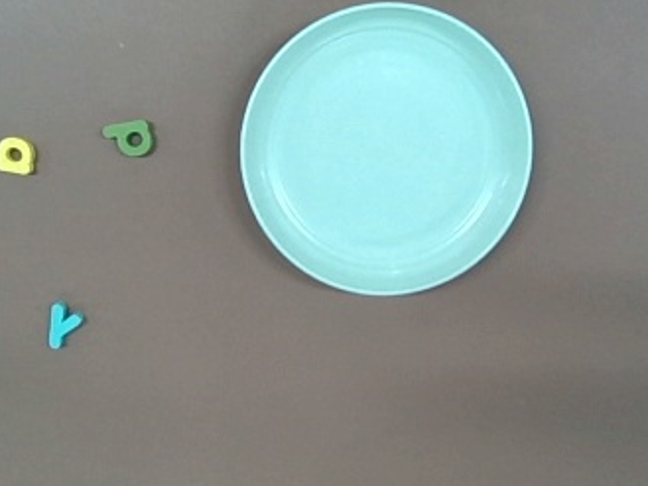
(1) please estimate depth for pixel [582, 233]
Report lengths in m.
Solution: 0.555m
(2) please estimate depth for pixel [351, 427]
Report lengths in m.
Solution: 0.587m
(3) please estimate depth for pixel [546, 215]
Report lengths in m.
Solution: 0.553m
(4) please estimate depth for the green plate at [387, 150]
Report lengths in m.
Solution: 0.541m
